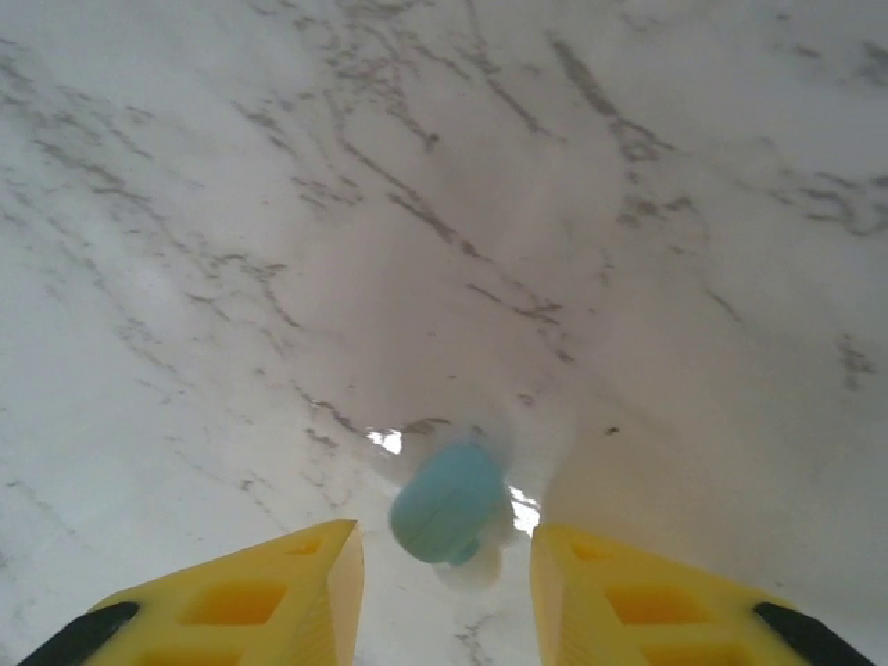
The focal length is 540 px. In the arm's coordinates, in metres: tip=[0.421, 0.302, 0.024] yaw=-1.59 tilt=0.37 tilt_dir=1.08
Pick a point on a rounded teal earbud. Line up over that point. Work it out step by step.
Rounded teal earbud: at (439, 514)
Going straight down, the gripper lands at: (452, 539)
Gap right in the image ≈ -0.001 m
Gap up in the image ≈ 0.006 m
Image right, in the arm's axes = (cos(yaw), sin(yaw)) = (cos(-1.59), sin(-1.59)) = (-0.019, -1.000)
Image up, in the arm's axes = (-sin(yaw), cos(yaw)) = (1.000, -0.019)
Move = gap right × image right + gap up × image up = -0.001 × (-0.019, -1.000) + 0.006 × (1.000, -0.019) = (0.006, 0.001) m
Goal = tip + move = (0.421, 0.302) + (0.006, 0.001) = (0.427, 0.303) m
Length of the move = √(0.006² + 0.001²) = 0.006 m
Already lined up (within 0.02 m)? 0.006 < 0.02, so yes
